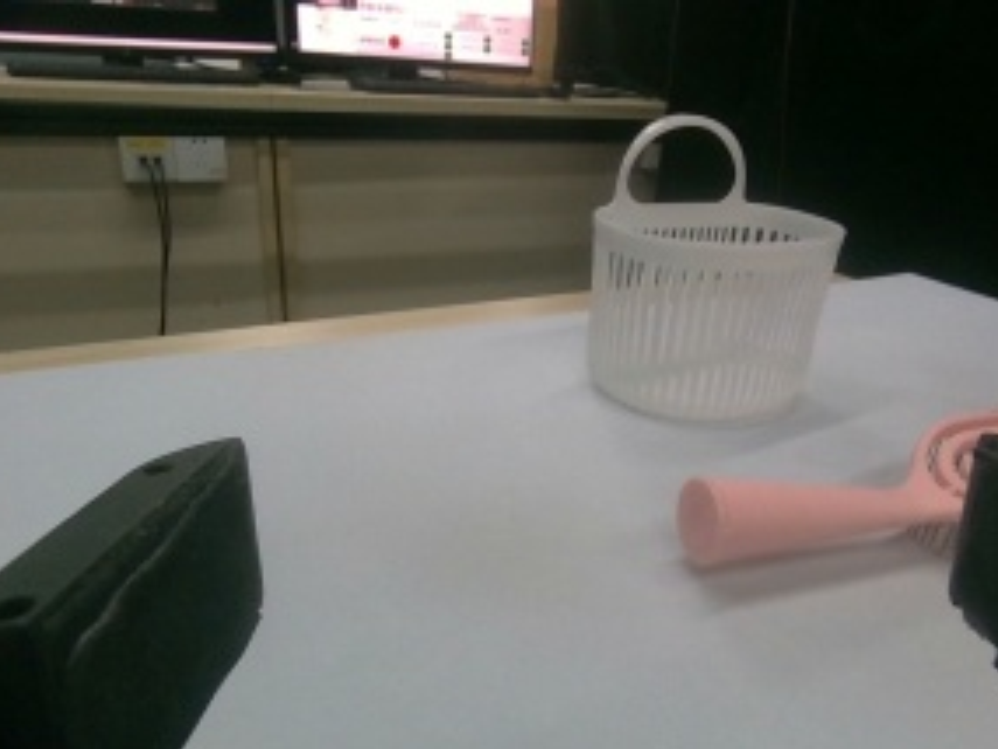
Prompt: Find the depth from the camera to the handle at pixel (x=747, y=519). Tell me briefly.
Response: It's about 0.259 m away.

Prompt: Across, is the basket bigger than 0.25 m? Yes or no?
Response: No

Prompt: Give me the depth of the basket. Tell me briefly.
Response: Looks like 0.348 m.

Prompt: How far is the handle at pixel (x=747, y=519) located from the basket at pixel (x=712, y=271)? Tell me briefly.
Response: Roughly 0.136 m in a straight line.

